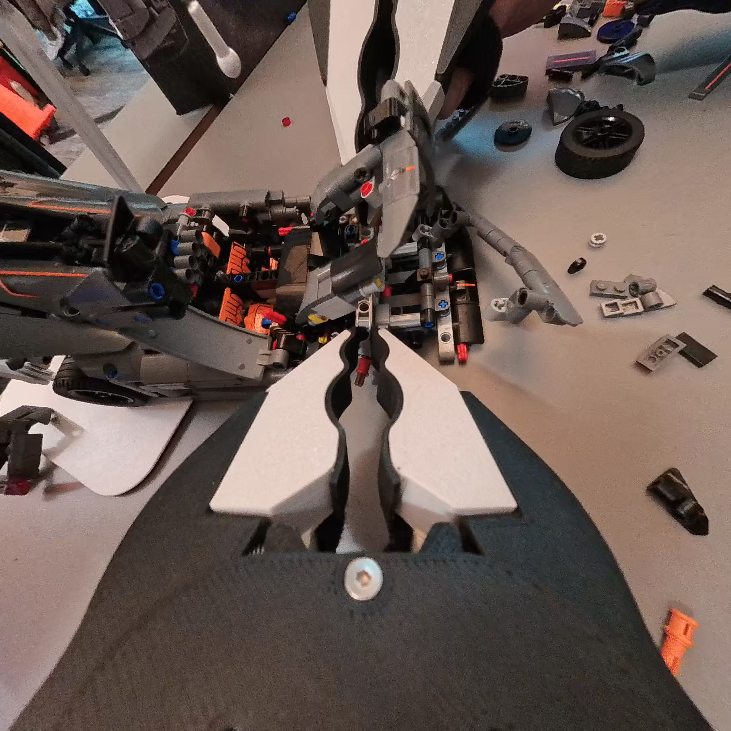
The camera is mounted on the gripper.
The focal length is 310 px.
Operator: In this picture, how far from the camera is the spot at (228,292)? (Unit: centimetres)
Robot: 16.7 centimetres
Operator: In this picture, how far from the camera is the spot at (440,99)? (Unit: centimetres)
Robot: 13.7 centimetres
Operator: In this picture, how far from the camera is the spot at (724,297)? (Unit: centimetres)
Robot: 14.3 centimetres
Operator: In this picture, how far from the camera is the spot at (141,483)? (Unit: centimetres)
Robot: 18.4 centimetres
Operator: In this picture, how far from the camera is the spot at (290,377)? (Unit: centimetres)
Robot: 10.1 centimetres
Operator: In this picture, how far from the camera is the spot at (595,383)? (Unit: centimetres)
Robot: 14.6 centimetres
